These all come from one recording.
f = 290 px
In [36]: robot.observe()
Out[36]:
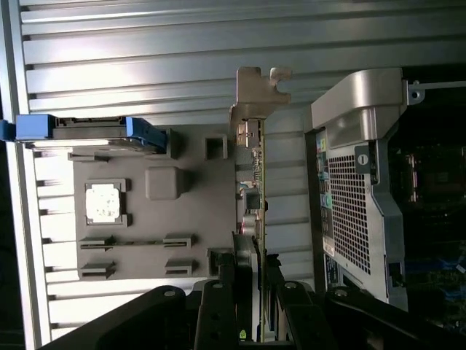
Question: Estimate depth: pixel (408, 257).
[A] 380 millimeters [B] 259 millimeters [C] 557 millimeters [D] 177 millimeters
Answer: [A] 380 millimeters

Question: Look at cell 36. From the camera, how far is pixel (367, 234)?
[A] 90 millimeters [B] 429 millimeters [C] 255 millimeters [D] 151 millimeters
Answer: [C] 255 millimeters

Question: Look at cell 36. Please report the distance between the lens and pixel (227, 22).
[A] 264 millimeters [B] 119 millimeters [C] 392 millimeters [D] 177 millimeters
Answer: [C] 392 millimeters

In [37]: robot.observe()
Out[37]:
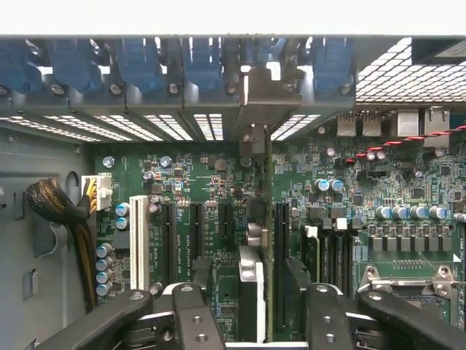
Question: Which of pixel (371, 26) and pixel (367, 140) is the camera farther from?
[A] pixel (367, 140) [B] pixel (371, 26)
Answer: [A] pixel (367, 140)

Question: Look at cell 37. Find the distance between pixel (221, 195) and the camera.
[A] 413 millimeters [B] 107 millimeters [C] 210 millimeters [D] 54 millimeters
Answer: [C] 210 millimeters

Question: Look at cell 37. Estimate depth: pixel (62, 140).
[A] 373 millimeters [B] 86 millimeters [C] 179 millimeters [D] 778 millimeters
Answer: [C] 179 millimeters

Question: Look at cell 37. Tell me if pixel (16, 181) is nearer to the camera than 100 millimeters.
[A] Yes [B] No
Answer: [B] No

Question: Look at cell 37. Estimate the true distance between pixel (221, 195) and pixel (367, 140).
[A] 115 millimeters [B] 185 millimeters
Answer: [A] 115 millimeters

